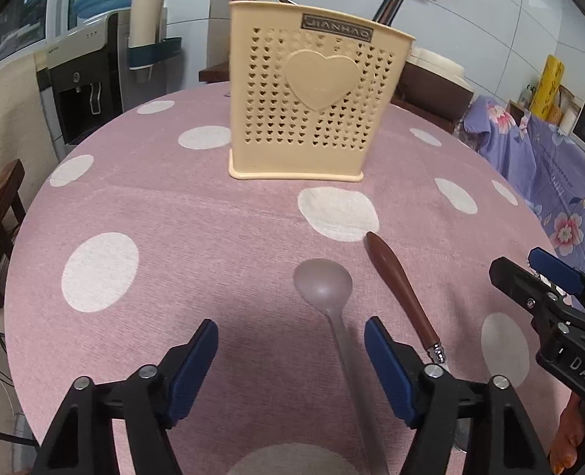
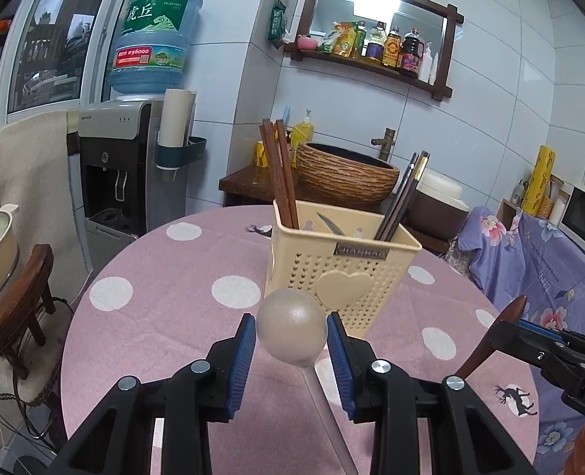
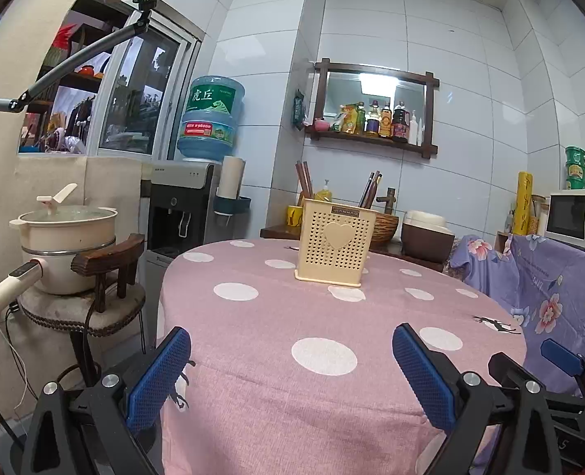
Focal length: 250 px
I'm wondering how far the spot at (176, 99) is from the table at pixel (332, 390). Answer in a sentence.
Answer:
It's about 134 cm.
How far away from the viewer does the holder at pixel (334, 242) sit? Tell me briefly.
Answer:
Approximately 46 cm.
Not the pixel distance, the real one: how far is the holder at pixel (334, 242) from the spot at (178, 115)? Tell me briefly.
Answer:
108 cm or so.
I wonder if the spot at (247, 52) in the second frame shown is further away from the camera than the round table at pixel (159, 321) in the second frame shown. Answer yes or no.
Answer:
yes
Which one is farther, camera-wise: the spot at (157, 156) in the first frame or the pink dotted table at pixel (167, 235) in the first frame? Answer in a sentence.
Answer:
The more distant is the spot at (157, 156) in the first frame.
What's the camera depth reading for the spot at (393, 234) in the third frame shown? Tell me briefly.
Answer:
106 cm, roughly.
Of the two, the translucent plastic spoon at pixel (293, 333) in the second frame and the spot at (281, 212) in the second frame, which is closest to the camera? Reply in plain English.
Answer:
Going with the translucent plastic spoon at pixel (293, 333) in the second frame.
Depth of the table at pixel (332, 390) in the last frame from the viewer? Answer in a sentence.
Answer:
It's roughly 19 cm from the lens.
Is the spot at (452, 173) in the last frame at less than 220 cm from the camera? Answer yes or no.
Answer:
yes
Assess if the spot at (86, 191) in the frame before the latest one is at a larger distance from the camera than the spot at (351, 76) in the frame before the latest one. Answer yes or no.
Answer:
no
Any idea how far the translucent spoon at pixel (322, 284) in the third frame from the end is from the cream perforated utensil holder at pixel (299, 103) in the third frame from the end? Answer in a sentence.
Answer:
It comes to 14 cm.
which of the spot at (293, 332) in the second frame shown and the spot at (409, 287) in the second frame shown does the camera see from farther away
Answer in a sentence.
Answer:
The spot at (409, 287) in the second frame shown sits farther back.
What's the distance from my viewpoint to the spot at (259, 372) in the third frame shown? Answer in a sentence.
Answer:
It's 20 cm away.
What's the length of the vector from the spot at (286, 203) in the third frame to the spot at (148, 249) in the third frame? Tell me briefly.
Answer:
Close to 74 cm.
